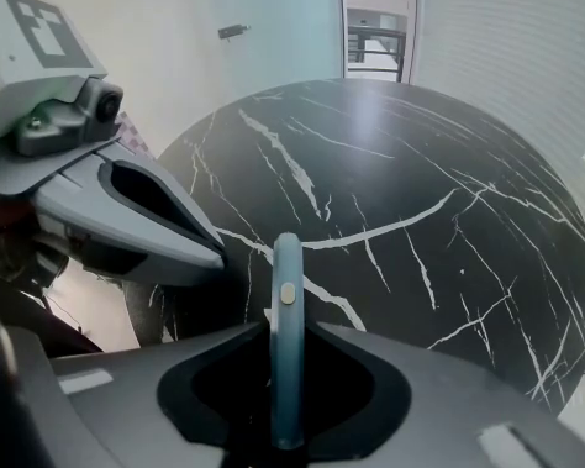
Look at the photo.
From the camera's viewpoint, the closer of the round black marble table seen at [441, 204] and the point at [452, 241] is the point at [452, 241].
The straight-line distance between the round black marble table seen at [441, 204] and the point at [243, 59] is 166.9cm.
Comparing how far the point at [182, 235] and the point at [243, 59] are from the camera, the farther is the point at [243, 59].
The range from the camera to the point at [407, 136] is 22.9cm.
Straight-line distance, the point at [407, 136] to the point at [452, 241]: 18.3cm.
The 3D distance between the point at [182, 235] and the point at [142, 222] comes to 2.2cm.
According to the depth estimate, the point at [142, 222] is 7.4cm from the camera.
